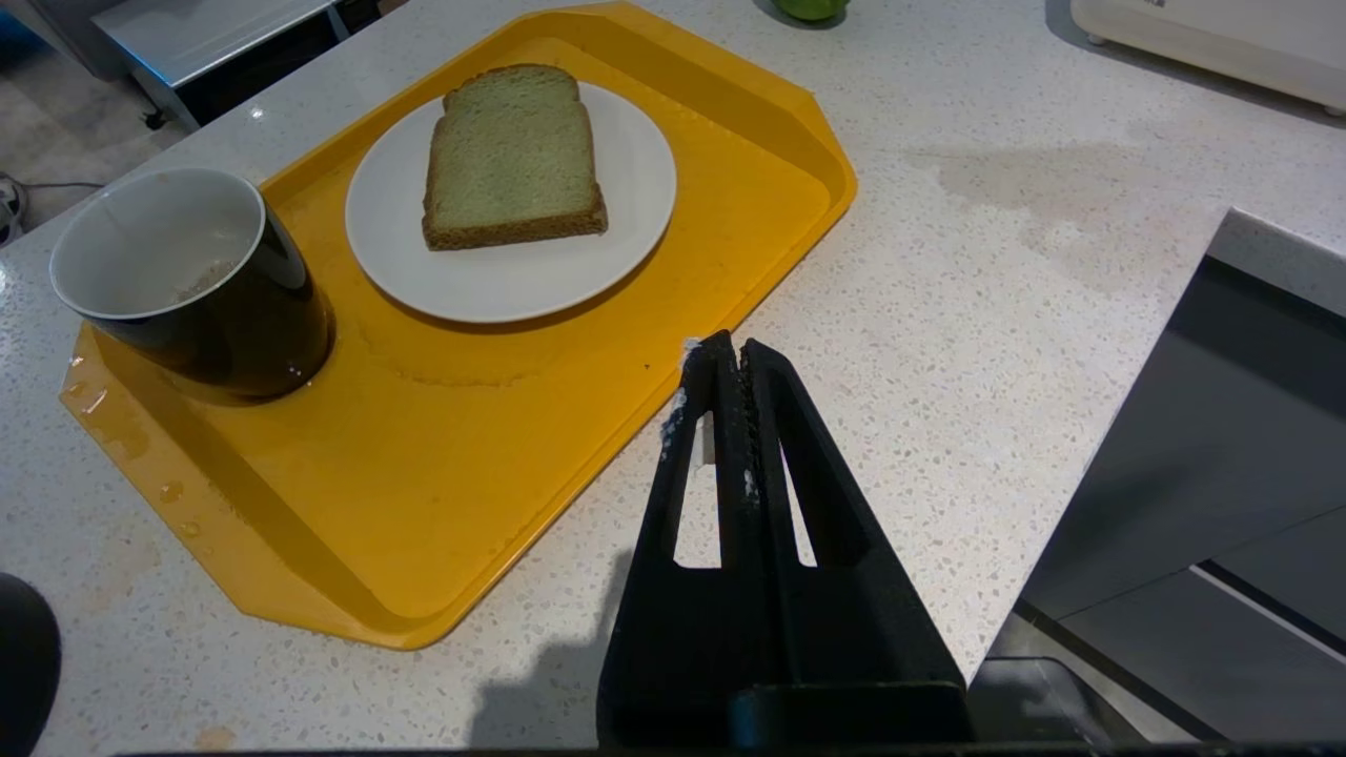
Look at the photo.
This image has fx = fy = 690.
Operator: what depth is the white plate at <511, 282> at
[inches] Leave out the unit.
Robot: 15.7
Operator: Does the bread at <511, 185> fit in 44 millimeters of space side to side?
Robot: no
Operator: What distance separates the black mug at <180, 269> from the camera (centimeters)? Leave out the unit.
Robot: 34.7
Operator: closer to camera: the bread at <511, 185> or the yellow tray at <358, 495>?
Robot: yellow tray
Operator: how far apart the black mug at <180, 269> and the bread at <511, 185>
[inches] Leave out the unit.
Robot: 7.0
